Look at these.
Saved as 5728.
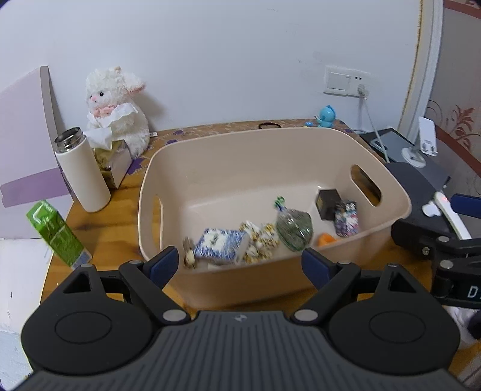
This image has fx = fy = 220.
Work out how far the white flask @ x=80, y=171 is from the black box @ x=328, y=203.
40.4 cm
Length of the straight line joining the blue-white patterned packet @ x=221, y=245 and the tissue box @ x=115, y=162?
28.8 cm
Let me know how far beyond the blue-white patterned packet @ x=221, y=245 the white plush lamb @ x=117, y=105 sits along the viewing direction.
13.6 cm
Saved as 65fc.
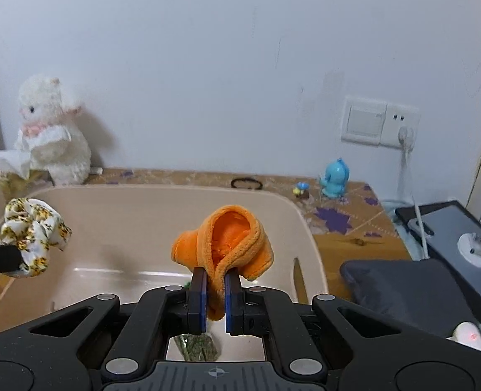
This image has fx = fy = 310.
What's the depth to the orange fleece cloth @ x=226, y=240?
14.3 cm
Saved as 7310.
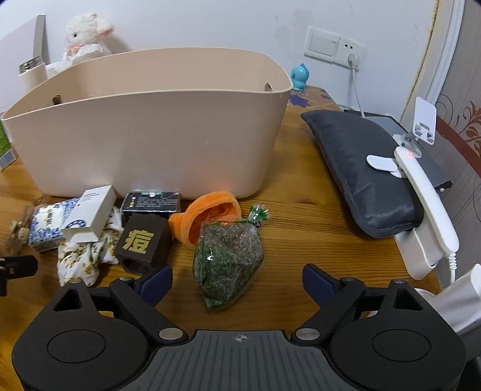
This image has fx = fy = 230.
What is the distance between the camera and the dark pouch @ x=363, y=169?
22.6 cm
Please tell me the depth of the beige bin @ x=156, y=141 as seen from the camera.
16.0 cm
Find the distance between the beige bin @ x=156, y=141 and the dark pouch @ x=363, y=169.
20.6 cm
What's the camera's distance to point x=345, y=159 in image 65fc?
61.8 cm
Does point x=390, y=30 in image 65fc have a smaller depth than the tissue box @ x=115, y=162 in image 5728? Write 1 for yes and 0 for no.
0
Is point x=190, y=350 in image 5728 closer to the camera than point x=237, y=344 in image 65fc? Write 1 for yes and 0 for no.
1
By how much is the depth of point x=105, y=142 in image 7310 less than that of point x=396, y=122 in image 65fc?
41.2 cm
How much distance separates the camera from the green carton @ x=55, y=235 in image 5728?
21.6 cm
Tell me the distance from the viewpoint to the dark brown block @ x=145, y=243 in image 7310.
15.4 cm
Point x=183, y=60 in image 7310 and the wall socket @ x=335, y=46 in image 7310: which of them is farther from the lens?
The wall socket @ x=335, y=46 in image 7310
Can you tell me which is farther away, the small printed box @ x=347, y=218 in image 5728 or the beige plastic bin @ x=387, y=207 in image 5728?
The small printed box
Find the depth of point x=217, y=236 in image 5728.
28.8 cm
